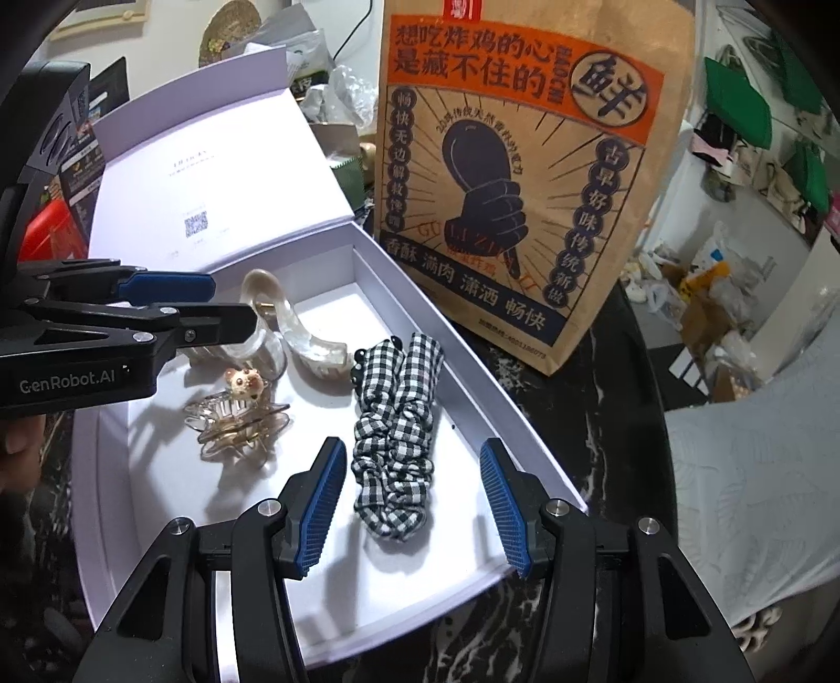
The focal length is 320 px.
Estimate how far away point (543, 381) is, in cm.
20.1
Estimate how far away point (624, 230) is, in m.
0.115
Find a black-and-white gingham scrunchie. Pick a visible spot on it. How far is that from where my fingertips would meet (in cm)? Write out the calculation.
Where the fingertips would meet: pixel (416, 447), depth ≈ 12.9 cm
Black-and-white gingham scrunchie: pixel (397, 436), depth ≈ 12.2 cm
Ahead = object depth - fingertip depth = 12.2 - 12.9 = -0.7 cm
Right of the fingertips ≈ -0.8 cm
Down from the fingertips ≈ -0.6 cm
Distance = sqrt(ahead^2 + right^2 + down^2) = sqrt((-0.7)^2 + (-0.8)^2 + (-0.6)^2) = 1.2 cm
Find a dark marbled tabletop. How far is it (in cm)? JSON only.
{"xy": [604, 421], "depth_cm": 18.3}
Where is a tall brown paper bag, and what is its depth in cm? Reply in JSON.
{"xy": [520, 184], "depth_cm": 13.6}
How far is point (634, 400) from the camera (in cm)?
19.2
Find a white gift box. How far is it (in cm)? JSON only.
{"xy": [473, 389], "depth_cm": 14.9}
